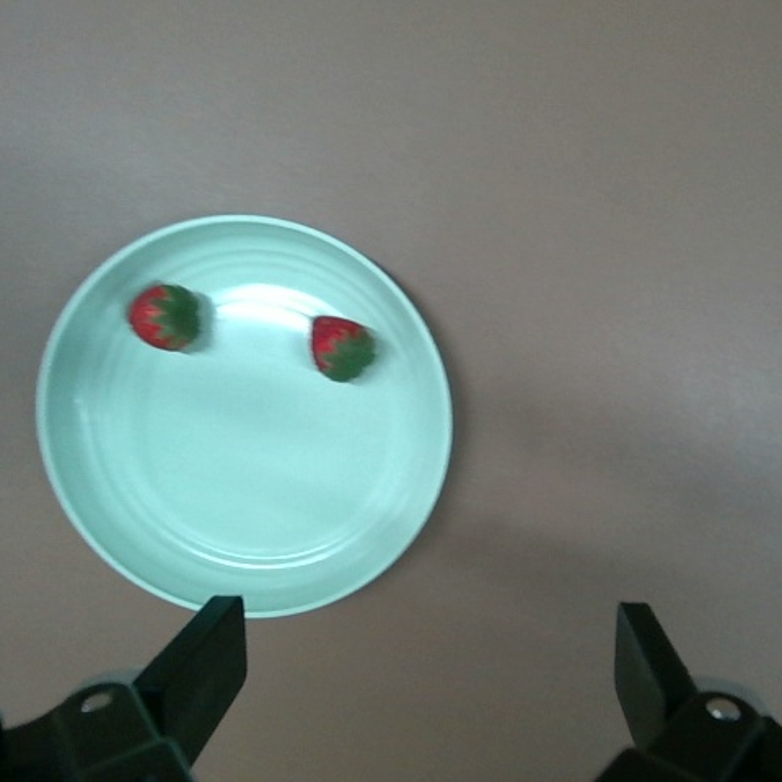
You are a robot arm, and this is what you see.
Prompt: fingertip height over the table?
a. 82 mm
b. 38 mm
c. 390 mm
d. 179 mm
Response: d

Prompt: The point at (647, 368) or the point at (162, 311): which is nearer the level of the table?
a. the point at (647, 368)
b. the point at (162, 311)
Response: a

